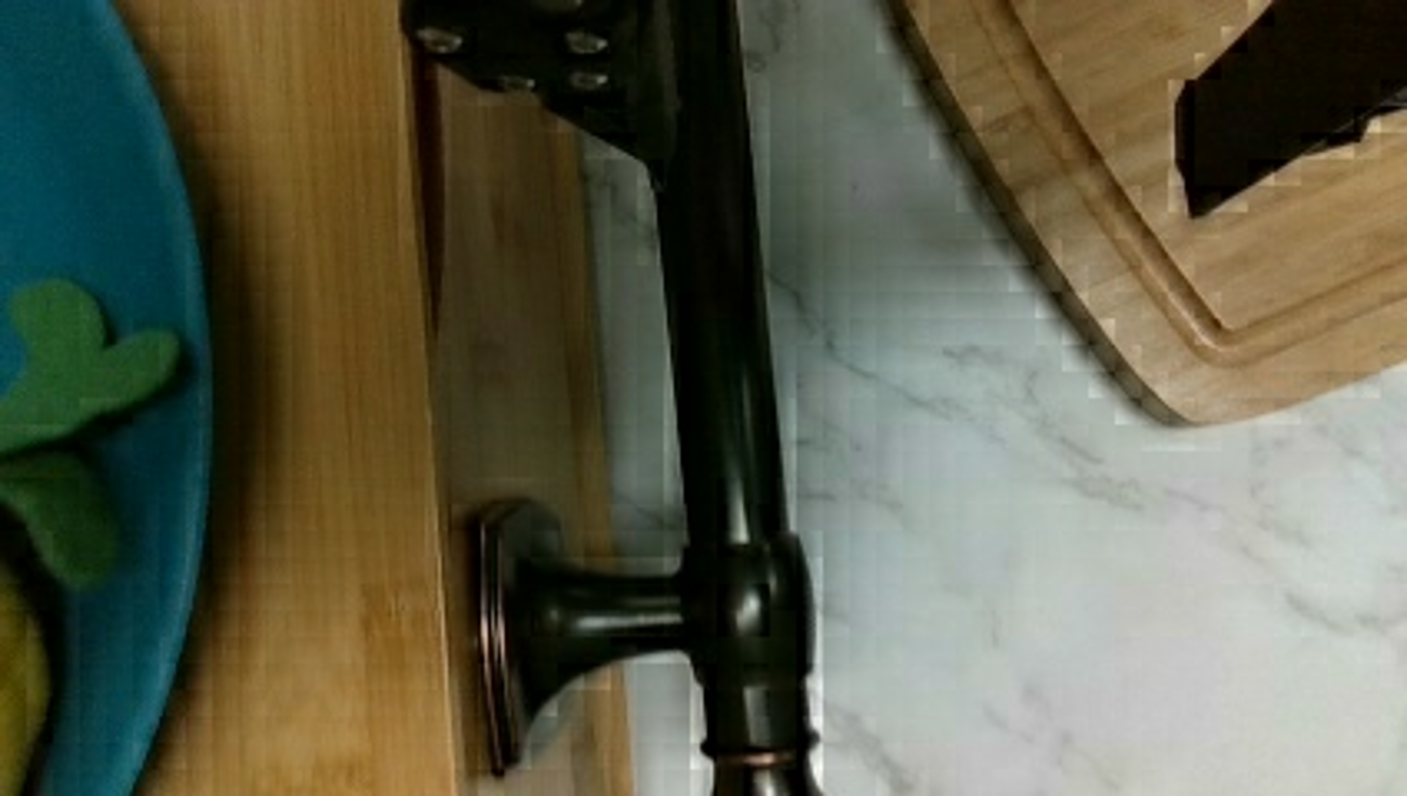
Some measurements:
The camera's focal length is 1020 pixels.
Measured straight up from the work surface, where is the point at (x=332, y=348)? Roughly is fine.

Approx. 14 centimetres

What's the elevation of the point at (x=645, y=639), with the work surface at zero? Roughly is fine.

Approx. 9 centimetres

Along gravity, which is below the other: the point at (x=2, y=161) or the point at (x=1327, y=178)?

The point at (x=1327, y=178)

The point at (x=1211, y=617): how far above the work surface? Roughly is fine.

Approx. 0 centimetres

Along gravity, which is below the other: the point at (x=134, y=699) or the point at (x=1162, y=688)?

The point at (x=1162, y=688)

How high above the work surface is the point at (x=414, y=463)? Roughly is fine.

Approx. 14 centimetres

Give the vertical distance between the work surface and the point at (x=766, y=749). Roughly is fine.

Approx. 9 centimetres

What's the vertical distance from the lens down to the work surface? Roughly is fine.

Approx. 30 centimetres

